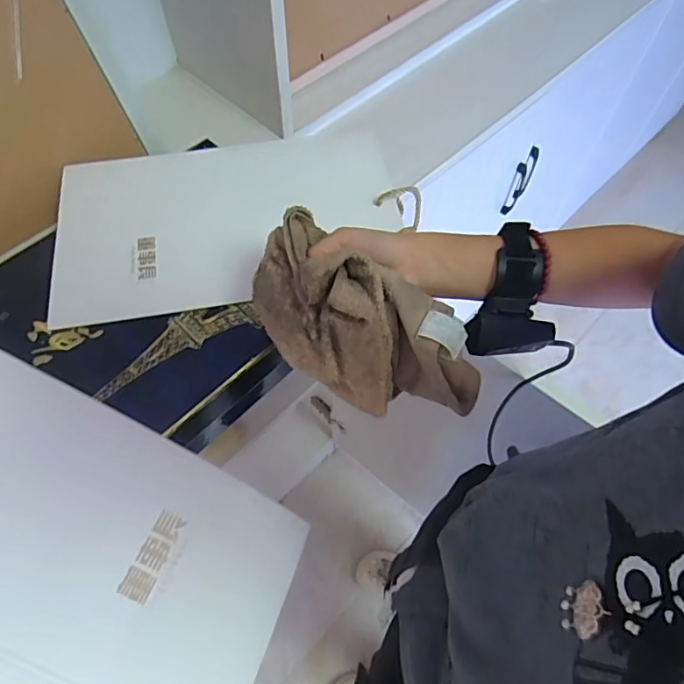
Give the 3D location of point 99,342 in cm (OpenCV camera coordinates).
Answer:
(-22.7, 0.0, 48.6)

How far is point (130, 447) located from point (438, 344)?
0.730 ft

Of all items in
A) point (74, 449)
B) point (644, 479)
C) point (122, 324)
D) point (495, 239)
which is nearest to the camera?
point (644, 479)

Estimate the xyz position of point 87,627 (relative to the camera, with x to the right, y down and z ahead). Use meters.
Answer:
(-0.139, 0.156, 0.283)

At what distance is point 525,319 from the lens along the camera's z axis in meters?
0.422

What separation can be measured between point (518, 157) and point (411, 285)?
1.068m

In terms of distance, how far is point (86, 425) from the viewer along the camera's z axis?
341 mm

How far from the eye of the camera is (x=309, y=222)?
1.401 feet

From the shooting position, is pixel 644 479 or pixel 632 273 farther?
pixel 632 273

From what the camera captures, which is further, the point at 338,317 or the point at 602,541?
the point at 338,317

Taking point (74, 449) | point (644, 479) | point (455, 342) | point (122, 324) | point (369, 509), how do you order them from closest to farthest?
point (644, 479) < point (74, 449) < point (455, 342) < point (122, 324) < point (369, 509)

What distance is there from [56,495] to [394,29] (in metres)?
0.870

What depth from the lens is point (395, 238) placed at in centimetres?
42.1

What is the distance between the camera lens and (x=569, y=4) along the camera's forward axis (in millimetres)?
1036

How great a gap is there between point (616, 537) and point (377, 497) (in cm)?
123.1

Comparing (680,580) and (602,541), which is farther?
(602,541)

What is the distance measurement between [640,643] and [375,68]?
38.15 inches

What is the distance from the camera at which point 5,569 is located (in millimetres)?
280

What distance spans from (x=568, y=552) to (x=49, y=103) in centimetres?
64.0

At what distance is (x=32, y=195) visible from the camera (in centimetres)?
58.8

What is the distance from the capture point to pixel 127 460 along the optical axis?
342 millimetres

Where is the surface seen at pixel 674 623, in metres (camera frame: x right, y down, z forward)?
(0.121, 0.102, 0.189)

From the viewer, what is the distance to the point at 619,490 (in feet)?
0.768
